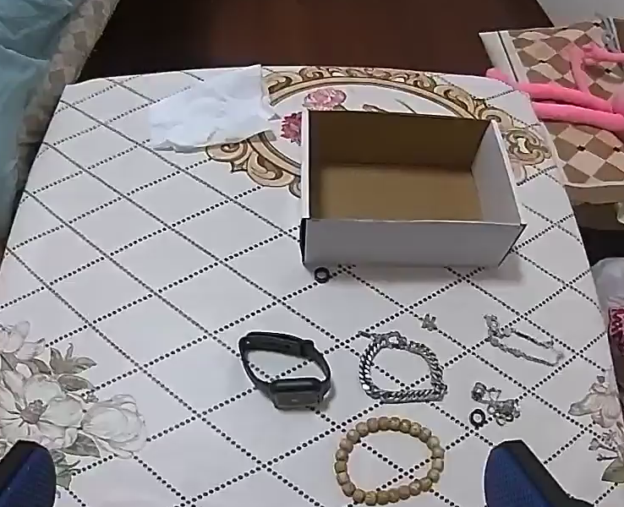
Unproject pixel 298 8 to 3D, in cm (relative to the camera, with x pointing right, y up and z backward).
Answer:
(-2.9, 72.2, -140.5)

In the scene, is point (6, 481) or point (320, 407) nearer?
point (6, 481)

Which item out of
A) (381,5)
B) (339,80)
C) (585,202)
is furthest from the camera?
(381,5)

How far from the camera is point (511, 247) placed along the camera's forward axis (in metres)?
0.426

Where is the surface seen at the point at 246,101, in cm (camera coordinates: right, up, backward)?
(-6.9, 16.5, -54.3)

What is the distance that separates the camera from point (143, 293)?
0.431 m

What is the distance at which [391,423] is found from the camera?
0.377 meters

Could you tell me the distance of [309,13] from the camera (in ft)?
4.568

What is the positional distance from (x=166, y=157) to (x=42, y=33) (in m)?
0.260

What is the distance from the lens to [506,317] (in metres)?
0.432

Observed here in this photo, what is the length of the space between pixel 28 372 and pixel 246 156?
0.960 feet

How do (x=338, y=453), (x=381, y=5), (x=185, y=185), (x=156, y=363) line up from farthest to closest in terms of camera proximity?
(x=381, y=5), (x=185, y=185), (x=156, y=363), (x=338, y=453)

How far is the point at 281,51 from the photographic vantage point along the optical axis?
129.0 cm

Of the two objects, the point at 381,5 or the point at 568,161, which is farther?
the point at 381,5

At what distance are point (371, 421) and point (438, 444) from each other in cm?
5.6

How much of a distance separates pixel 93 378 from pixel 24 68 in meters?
0.365

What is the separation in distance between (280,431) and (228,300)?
0.391 ft

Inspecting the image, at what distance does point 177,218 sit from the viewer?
1.552 ft

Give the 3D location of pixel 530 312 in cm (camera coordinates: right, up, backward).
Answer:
(19.7, -5.0, -43.6)

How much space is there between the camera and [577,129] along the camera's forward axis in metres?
0.885

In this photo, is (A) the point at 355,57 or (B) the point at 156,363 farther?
(A) the point at 355,57

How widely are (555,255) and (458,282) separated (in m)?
0.111

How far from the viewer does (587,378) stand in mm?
403
